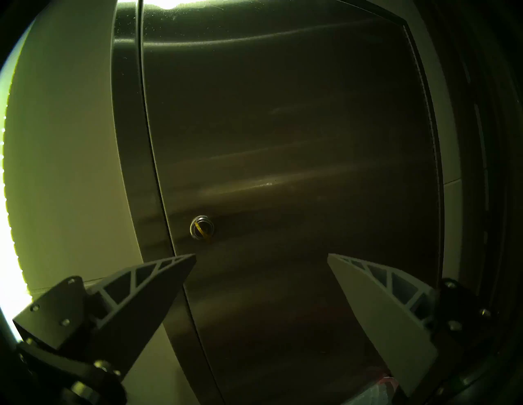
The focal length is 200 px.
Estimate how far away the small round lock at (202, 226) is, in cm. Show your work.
Actual size ≈ 2.1 cm
Edges: (202, 215), (202, 240)
Size in the image = 240 - 215 = 25 px
Depth = focal length · actual size / size in the image = 200 · 2.1 / 25 = 16.8 cm
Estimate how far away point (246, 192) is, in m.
0.174
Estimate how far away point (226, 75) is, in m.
0.162
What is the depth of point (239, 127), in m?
0.169
